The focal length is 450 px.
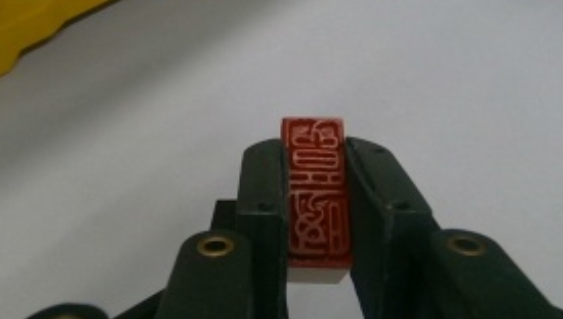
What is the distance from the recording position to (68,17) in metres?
0.20

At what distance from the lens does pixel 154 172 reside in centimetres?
17.8

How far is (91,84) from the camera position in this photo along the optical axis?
19.8 cm

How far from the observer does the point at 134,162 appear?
179 millimetres

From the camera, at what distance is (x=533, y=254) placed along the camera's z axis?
0.17 m

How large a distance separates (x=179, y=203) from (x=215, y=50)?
8.4 cm

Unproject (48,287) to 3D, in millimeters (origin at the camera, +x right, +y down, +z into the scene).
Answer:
(-81, 44, 151)

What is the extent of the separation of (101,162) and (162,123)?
3.0 cm

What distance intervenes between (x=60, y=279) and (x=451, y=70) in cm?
19.6

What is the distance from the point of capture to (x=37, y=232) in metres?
0.16

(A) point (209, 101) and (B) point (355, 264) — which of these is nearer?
(B) point (355, 264)

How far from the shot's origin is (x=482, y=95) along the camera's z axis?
0.710ft

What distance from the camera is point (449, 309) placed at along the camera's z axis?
0.06 m

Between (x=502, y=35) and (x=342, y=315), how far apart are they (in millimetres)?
176

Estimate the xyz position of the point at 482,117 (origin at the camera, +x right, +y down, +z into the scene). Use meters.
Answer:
(0.093, -0.020, 0.209)

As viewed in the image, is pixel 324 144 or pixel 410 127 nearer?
pixel 324 144
